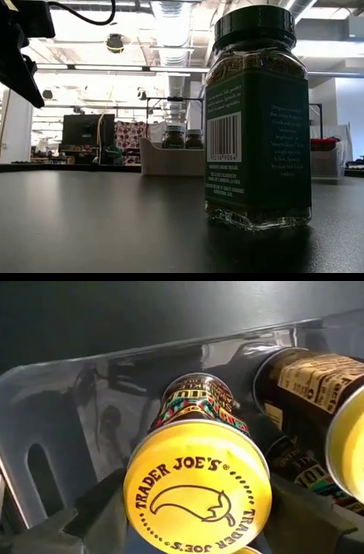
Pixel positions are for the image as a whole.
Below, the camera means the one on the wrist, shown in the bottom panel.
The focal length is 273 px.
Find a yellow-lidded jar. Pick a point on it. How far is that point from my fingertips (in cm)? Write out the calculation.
Where the fingertips would meet: pixel (194, 480), depth ≈ 10.9 cm
Yellow-lidded jar: pixel (195, 487), depth ≈ 8.3 cm
Ahead = object depth - fingertip depth = 8.3 - 10.9 = -2.6 cm
Right of the fingertips ≈ -0.2 cm
Down from the fingertips ≈ -0.2 cm
Distance = sqrt(ahead^2 + right^2 + down^2) = sqrt((-2.6)^2 + (-0.2)^2 + (-0.2)^2) = 2.6 cm
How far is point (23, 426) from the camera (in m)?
0.204
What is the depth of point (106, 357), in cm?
18.5
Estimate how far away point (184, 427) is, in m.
0.085
